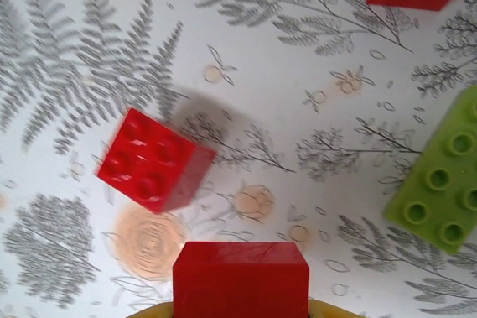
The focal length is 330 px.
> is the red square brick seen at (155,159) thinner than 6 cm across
Yes
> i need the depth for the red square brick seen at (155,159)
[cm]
Around 12.5 cm
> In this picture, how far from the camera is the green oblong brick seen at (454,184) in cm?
Around 13.2 cm
